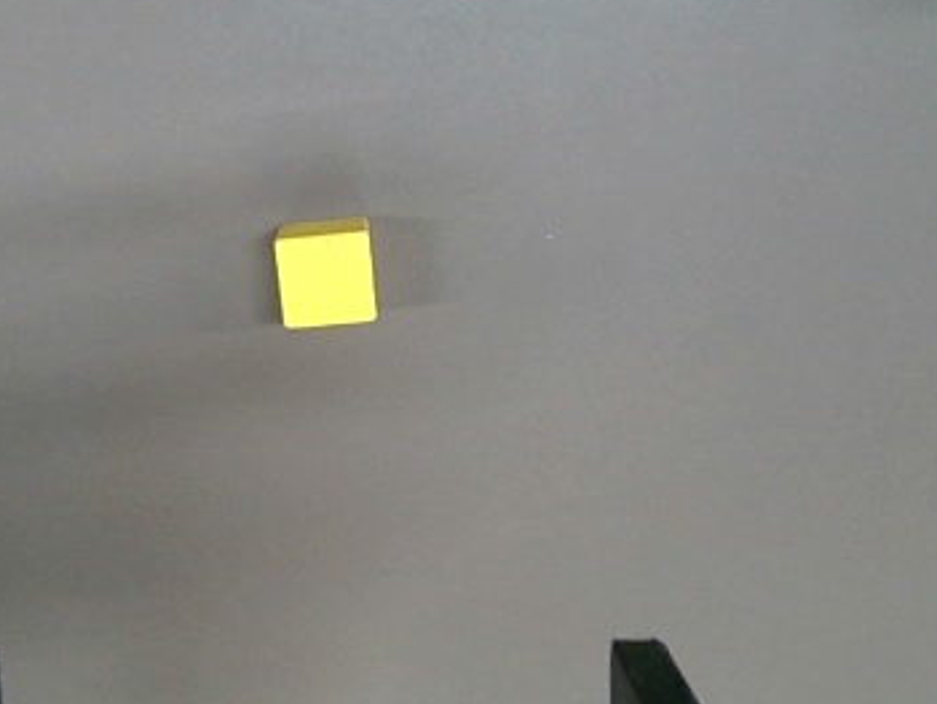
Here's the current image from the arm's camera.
> Give me the range from the camera to the yellow block located at (325, 266). [mm] No need to be exact.
542mm.
